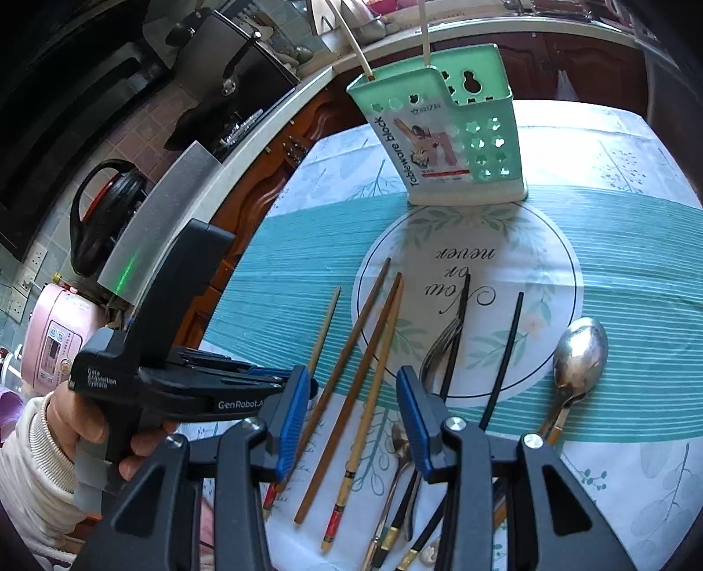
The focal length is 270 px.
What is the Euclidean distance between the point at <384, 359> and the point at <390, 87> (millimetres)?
About 211 mm
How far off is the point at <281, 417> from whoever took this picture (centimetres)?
About 8.1 cm
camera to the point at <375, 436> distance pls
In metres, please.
About 0.179 m
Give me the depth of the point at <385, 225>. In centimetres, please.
About 27.5 cm
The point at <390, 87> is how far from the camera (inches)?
About 6.0 in
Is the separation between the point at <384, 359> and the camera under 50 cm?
Yes
